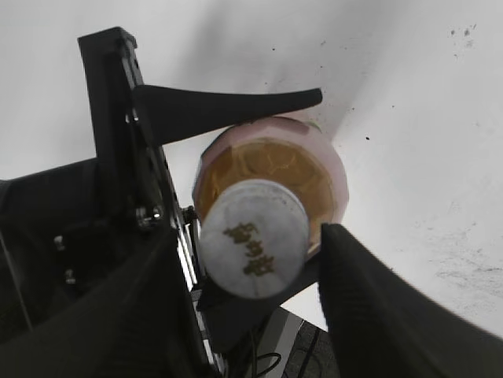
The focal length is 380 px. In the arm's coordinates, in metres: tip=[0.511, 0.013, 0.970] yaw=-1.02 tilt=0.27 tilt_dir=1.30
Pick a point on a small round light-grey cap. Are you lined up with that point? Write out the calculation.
Small round light-grey cap: pixel (253, 235)
Spot straight below the gripper: (289, 153)
Offset right in the image ≈ 0.006 m, after correcting for the viewing angle (in raw pixels, the point is left of the landing spot)
Offset up in the image ≈ 0.020 m, after correcting for the viewing angle (in raw pixels, the point is below the landing spot)
Image right, in the arm's axes = (cos(yaw), sin(yaw)) = (cos(-1.02), sin(-1.02)) = (0.523, -0.852)
Image up, in the arm's axes = (-sin(yaw), cos(yaw)) = (0.852, 0.523)
Move = offset right × image right + offset up × image up = 0.006 × (0.523, -0.852) + 0.020 × (0.852, 0.523) = (0.020, 0.005) m
New position = tip + move = (0.511, 0.013) + (0.020, 0.005) = (0.531, 0.018) m
Distance to move = √(0.020² + 0.005²) = 0.021 m
Lined up (within 0.02 m)? 0.021 ≥ 0.02, so no
